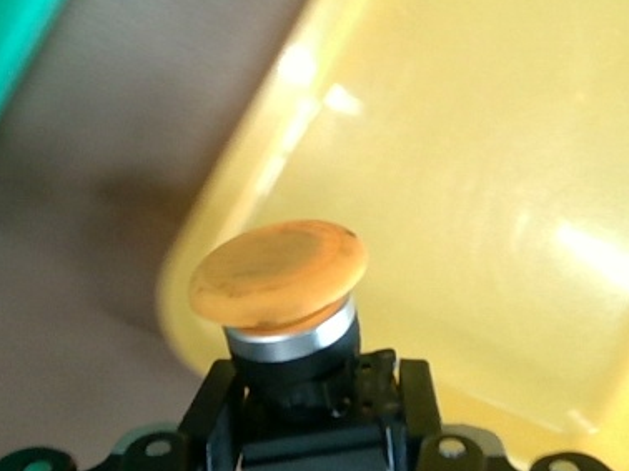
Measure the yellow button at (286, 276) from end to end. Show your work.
True span ≈ 3.9 cm
Edge pixels: (191, 295), (367, 260)
Apparent span = sqrt((367 - 191)^2 + (295 - 260)^2) = 179 px
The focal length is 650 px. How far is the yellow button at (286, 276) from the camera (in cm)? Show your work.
Depth = focal length * true span / apparent span = 650 * 3.9 / 179 = 14.2 cm
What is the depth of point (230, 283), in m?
0.139
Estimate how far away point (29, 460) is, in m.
0.110
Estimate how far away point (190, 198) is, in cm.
24.4
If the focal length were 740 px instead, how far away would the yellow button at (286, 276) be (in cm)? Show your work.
Depth = focal length * true span / apparent span = 740 * 3.9 / 179 = 16.1 cm
